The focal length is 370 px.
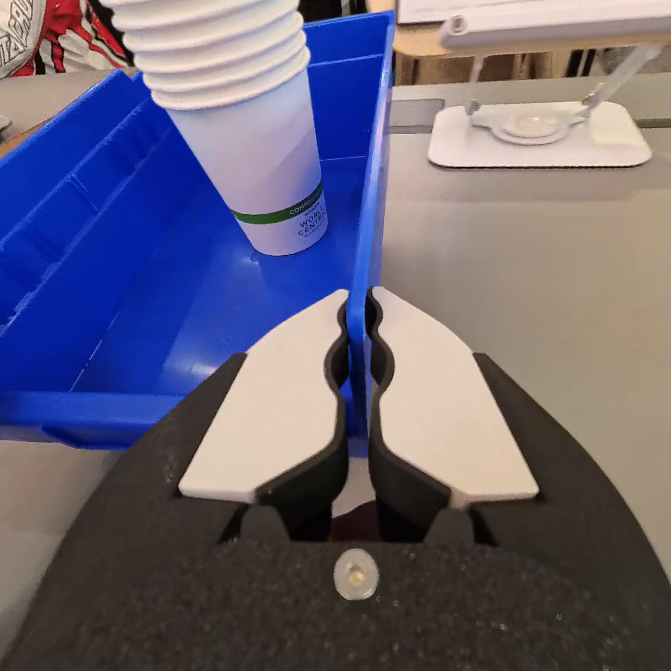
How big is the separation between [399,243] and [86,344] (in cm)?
24.8

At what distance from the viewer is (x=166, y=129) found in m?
0.312

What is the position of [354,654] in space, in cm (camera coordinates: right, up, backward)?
(0.3, -3.7, -4.4)

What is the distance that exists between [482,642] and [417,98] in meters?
0.642

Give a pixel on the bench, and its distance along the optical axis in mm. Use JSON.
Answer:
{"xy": [585, 310], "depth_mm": 246}

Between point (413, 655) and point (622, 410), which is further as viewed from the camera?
point (622, 410)

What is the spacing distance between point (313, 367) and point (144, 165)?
284 millimetres

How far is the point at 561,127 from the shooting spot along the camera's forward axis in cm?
39.5

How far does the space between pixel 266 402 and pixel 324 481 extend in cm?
2.1

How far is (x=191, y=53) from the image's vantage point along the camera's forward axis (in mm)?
163

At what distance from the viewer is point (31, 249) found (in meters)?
0.221

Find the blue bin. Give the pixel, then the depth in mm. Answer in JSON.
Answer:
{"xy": [66, 263], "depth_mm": 238}

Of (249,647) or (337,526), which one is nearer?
(249,647)

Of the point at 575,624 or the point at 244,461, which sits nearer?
the point at 575,624

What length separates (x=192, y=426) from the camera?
0.255 ft

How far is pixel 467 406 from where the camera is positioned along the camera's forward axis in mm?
79

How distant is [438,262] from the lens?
11.86 inches

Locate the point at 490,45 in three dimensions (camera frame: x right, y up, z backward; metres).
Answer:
(0.130, 0.240, -0.284)

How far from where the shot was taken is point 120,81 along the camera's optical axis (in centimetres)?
27.2
